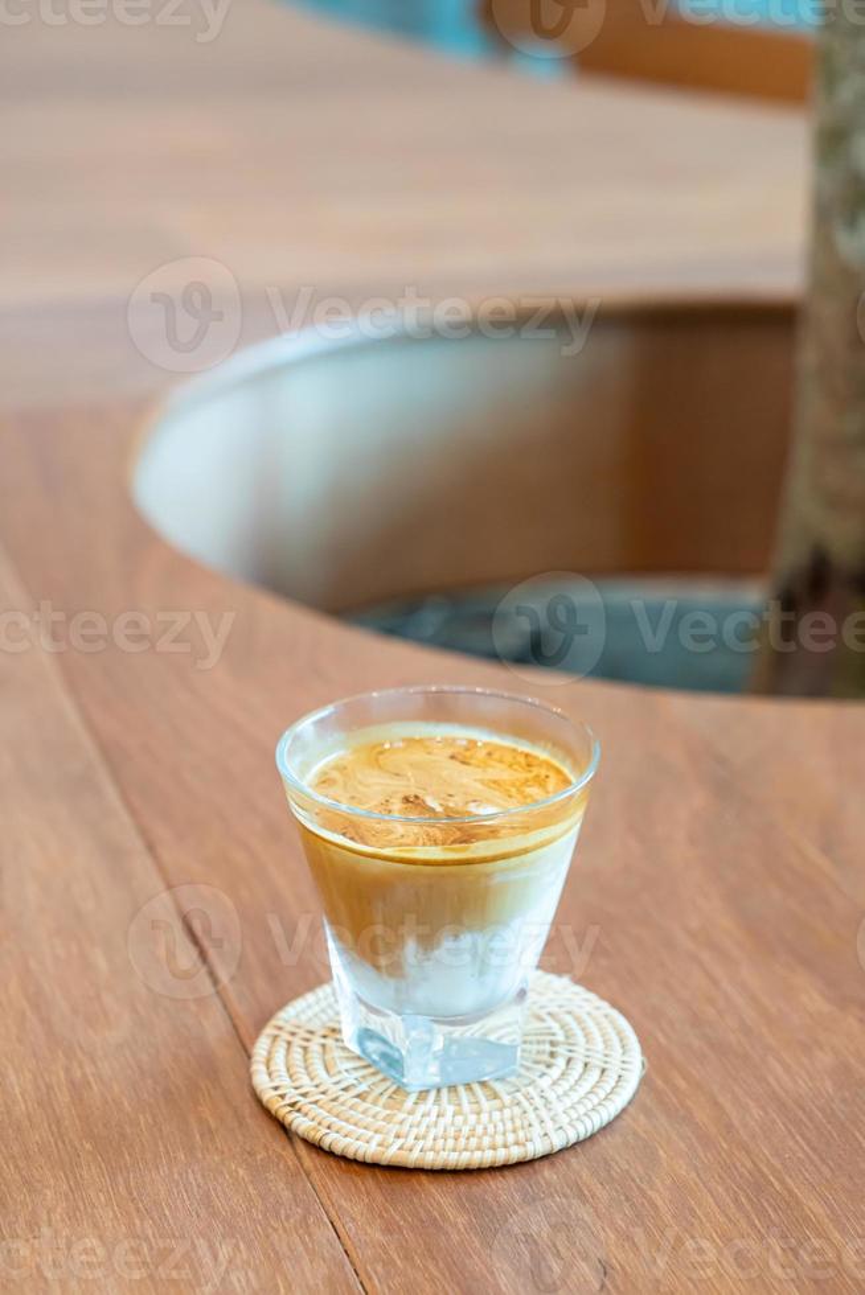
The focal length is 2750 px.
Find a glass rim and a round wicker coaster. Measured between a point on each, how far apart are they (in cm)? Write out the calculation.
Glass rim: pixel (427, 691), depth ≈ 74.3 cm
Round wicker coaster: pixel (453, 1117), depth ≈ 68.9 cm
Offset across the image ≈ 10.6 cm
Depth offset = 74.3 - 68.9 = 5.4 cm
Straight-line distance = √(offset across the image² + depth offset²) = √(10.6² + 5.4²) = 11.9 cm
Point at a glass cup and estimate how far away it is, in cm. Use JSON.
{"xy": [435, 886], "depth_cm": 66.9}
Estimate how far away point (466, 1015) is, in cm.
69.4
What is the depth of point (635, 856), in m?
0.832
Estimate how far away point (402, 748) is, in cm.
72.9
